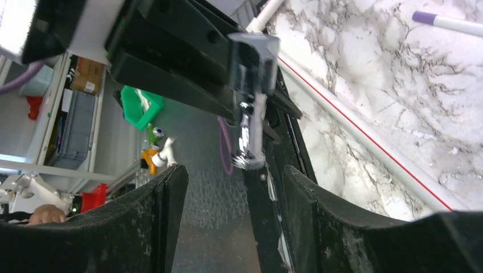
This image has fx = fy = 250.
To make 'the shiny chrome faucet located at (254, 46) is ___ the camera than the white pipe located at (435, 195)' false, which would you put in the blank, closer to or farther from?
farther from
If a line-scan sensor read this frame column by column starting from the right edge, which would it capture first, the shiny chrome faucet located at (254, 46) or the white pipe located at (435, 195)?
the white pipe
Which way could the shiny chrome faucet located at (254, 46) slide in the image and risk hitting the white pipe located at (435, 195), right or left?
right
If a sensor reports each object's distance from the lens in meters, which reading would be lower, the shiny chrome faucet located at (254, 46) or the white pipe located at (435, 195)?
the shiny chrome faucet
